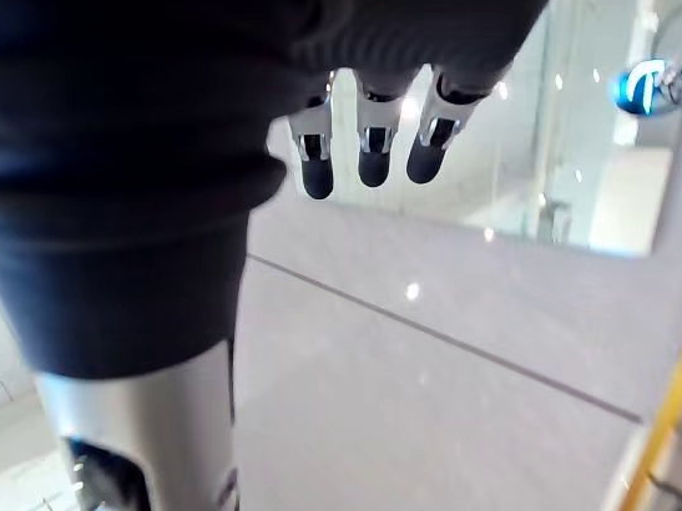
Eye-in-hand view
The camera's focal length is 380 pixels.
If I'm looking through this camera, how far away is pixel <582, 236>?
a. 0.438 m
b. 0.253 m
a
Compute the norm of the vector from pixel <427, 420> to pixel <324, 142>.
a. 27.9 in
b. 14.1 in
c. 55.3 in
a
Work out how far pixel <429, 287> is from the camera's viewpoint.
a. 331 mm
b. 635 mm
b
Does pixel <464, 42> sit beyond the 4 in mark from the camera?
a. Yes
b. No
b
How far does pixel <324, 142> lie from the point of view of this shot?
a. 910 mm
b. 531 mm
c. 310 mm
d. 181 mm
d
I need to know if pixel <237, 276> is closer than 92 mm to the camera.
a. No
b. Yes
b
